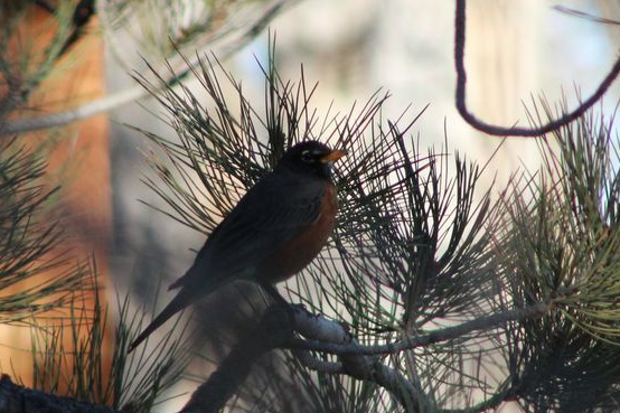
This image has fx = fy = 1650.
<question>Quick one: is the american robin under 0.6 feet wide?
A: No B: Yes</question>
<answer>B</answer>
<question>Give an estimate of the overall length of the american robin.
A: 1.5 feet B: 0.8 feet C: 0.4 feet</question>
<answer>B</answer>
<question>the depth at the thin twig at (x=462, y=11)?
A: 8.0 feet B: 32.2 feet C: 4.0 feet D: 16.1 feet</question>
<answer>C</answer>
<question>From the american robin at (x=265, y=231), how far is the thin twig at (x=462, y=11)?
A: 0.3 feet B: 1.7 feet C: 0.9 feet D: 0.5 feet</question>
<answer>C</answer>
